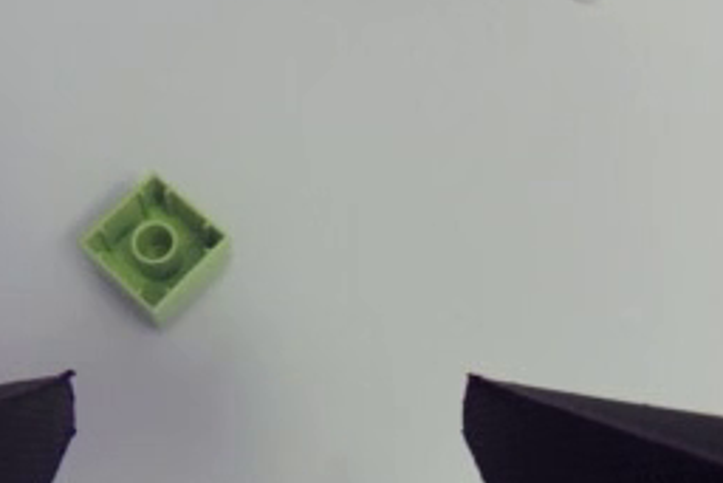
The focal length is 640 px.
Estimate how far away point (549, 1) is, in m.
0.259
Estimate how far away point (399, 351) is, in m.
0.194
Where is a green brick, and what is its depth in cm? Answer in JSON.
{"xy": [153, 244], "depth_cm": 19.1}
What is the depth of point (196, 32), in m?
0.238
